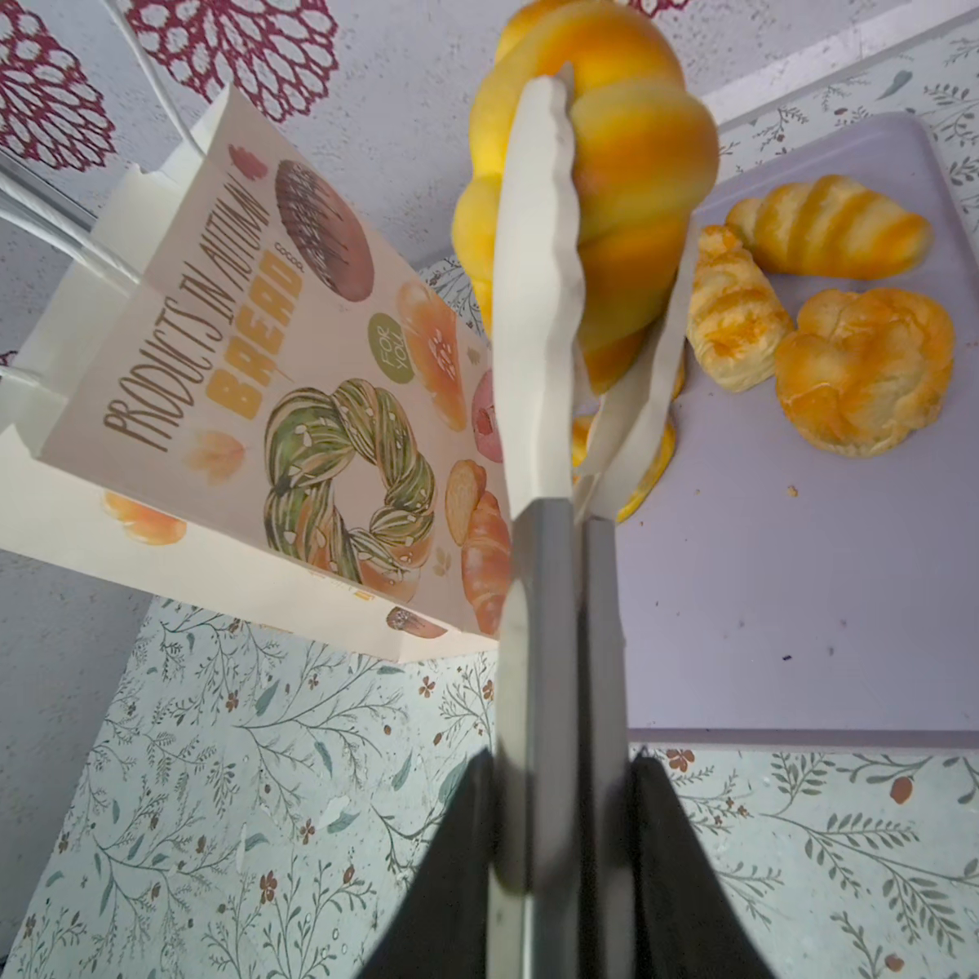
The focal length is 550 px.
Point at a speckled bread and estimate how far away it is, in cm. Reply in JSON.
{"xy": [863, 365], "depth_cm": 27.9}
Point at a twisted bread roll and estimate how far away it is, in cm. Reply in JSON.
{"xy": [830, 229], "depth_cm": 34.0}
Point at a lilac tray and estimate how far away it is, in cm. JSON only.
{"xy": [885, 606], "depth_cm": 27.2}
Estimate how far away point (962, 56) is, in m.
0.385
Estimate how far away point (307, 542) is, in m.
0.250
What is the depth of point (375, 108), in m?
0.539
